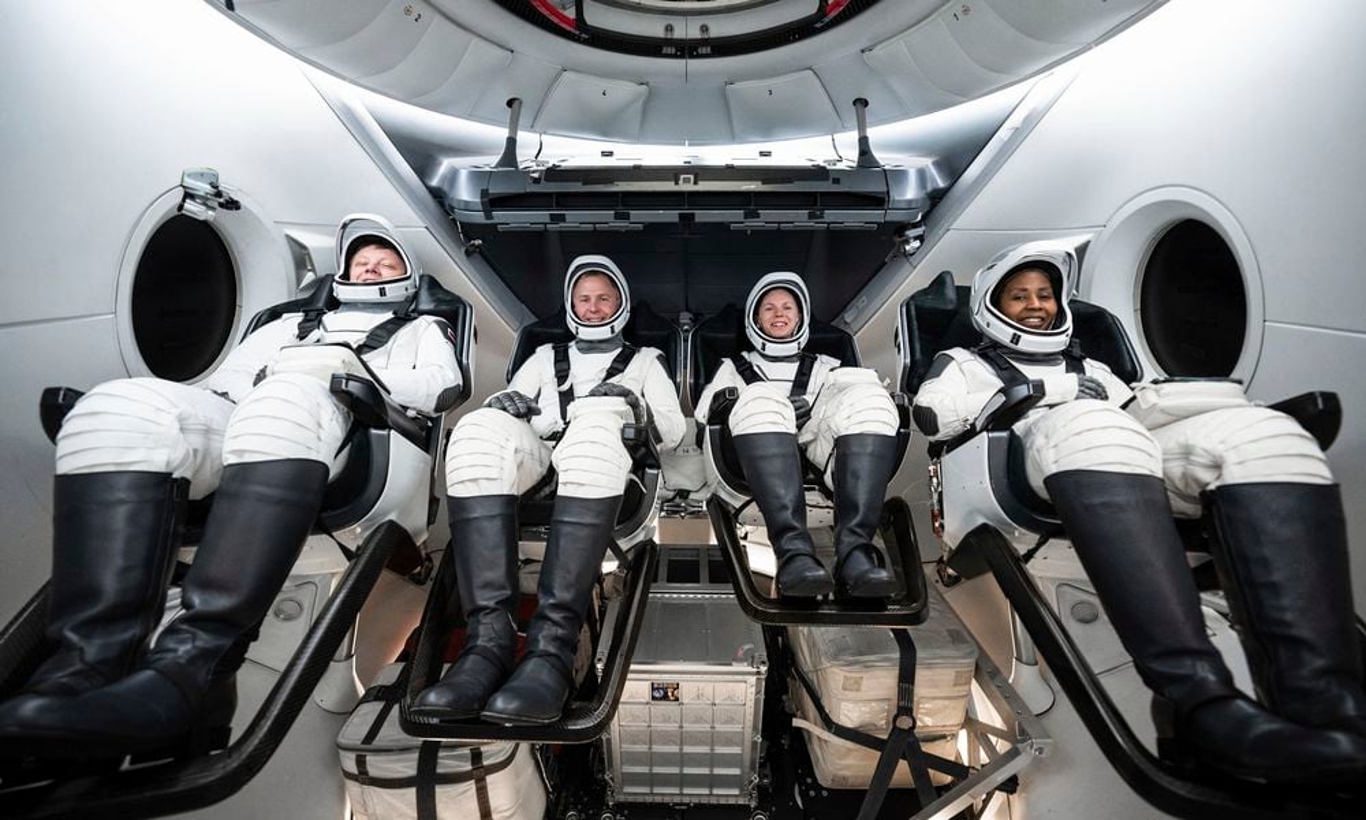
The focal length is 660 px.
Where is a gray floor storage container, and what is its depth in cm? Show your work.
Location: (690, 703)
Opposite edges: (674, 801), (706, 593)
Apparent size = √((706 - 674)² + (801 - 593)²) = 210 px
Physical size ≈ 56.6 cm
Depth = focal length × physical size / apparent size = 660 × 56.6 / 210 = 177.9 cm
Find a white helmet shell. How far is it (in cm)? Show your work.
Location: (1007, 268)
Opposite edges: (1001, 343), (1057, 239)
Apparent size = √((1057 - 1001)² + (343 - 239)²) = 118 px
Physical size ≈ 28.5 cm
Depth = focal length × physical size / apparent size = 660 × 28.5 / 118 = 159.4 cm
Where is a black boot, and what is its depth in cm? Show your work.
Location: (556, 612)
Opposite edges: (521, 725), (592, 500)
Apparent size = √((592 - 521)² + (725 - 500)²) = 236 px
Physical size ≈ 44.9 cm
Depth = focal length × physical size / apparent size = 660 × 44.9 / 236 = 125.6 cm
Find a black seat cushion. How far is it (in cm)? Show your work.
Location: (955, 328)
Opposite edges: (903, 325), (1133, 347)
Apparent size = √((1133 - 903)² + (347 - 325)²) = 231 px
Physical size ≈ 62.0 cm
Depth = focal length × physical size / apparent size = 660 × 62.0 / 231 = 177.1 cm
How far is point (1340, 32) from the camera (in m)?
1.28
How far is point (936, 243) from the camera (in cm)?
223.3
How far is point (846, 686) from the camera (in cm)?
173.2
